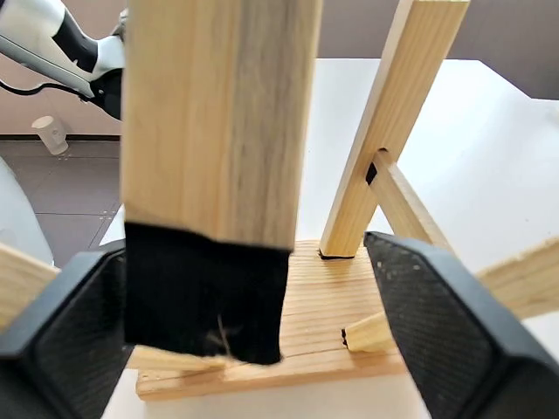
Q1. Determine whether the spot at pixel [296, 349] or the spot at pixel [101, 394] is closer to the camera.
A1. spot at pixel [101, 394]

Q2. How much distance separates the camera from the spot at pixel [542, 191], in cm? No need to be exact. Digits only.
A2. 37

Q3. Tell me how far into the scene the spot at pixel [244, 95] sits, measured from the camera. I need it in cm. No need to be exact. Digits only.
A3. 6

